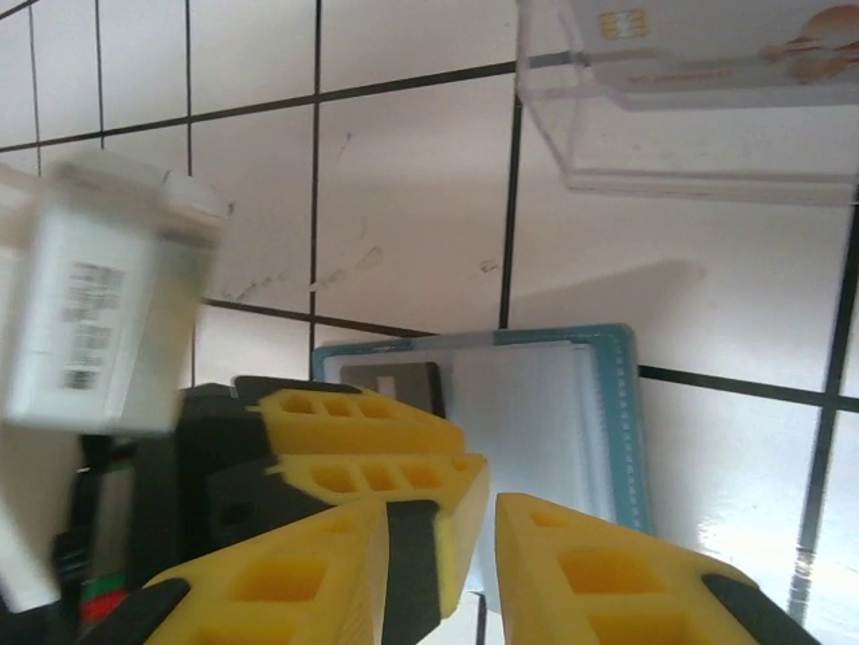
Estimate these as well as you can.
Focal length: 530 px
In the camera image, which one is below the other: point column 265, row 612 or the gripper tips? point column 265, row 612
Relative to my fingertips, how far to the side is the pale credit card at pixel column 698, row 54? right 0.075 meters
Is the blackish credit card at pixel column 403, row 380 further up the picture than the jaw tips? yes
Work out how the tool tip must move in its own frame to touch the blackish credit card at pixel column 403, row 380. left 0.013 meters, then down 0.041 meters, then forward 0.113 meters
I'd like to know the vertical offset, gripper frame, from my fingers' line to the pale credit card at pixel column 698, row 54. up 0.075 meters
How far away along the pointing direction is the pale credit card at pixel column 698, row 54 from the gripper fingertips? roughly 0.103 meters
